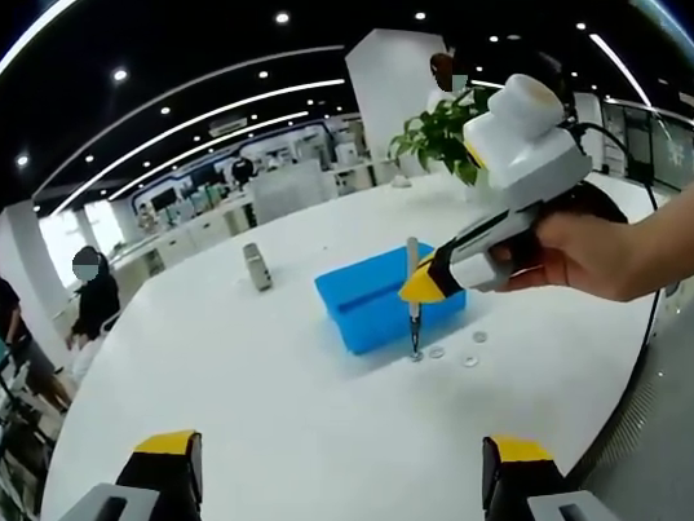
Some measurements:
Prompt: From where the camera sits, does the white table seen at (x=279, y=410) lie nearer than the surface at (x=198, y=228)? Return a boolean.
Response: true

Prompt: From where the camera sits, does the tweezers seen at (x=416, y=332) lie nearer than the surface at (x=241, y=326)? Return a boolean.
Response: true

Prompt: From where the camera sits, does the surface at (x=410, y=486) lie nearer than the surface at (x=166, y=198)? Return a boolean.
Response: true

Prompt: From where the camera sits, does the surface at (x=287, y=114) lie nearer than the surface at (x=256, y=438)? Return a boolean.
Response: false

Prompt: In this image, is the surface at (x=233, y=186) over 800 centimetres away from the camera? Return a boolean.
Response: false

